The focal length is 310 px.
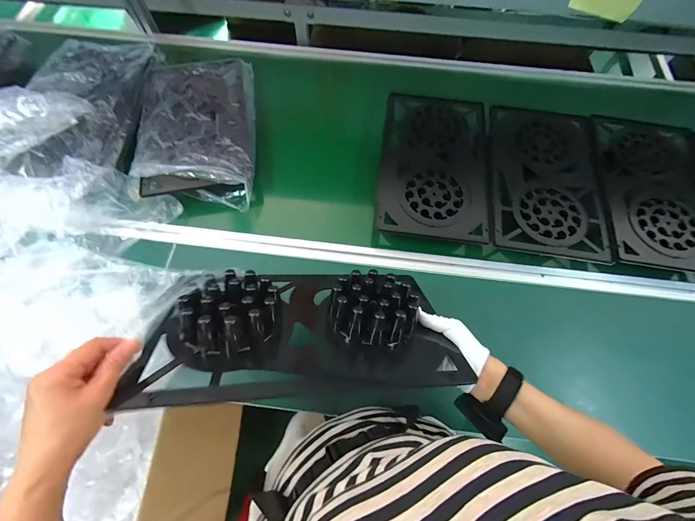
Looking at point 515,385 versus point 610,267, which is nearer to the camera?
point 515,385

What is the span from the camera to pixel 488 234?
2.155 ft

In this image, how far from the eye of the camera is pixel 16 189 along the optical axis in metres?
0.557

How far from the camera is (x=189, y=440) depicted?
693 mm

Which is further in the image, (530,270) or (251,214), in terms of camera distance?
(251,214)

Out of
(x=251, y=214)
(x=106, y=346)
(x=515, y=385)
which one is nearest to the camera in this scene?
(x=106, y=346)

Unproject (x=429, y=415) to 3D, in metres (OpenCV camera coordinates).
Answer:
(0.140, 0.265, 0.528)

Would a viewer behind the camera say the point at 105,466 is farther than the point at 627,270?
Yes

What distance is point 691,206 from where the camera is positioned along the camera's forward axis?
652 millimetres

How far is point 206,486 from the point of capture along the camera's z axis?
0.732 m

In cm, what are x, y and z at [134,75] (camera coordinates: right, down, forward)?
(-53.8, -46.9, 78.1)

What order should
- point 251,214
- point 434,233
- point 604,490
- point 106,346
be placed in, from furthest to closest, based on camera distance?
point 251,214, point 434,233, point 106,346, point 604,490

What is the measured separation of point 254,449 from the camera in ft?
3.092

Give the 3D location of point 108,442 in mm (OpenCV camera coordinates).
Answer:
(-640, 488, 829)

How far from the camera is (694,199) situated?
2.170ft

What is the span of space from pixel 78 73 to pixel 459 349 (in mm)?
990

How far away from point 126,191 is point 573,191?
0.986 m

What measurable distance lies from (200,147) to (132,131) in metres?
0.170

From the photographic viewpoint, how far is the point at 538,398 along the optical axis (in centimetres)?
39.5

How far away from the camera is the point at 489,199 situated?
685mm

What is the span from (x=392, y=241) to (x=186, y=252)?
0.465m

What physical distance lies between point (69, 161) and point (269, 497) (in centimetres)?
74.3

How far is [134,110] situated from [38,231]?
353 millimetres
